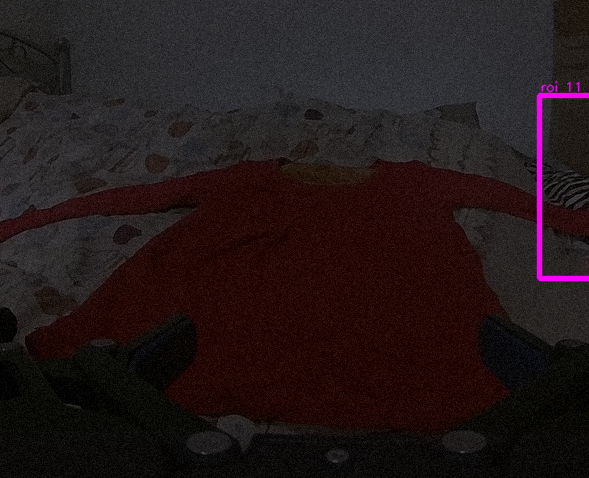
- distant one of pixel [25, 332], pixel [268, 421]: Pixel [25, 332].
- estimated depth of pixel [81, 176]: 31.0 in.
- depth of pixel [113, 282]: 16.7 in.
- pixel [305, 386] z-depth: 10.9 in.
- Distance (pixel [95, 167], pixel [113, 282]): 19.0 in.
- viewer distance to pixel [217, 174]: 28.0 in.
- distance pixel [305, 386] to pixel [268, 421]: 1.4 in.
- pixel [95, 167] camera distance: 32.0 in.
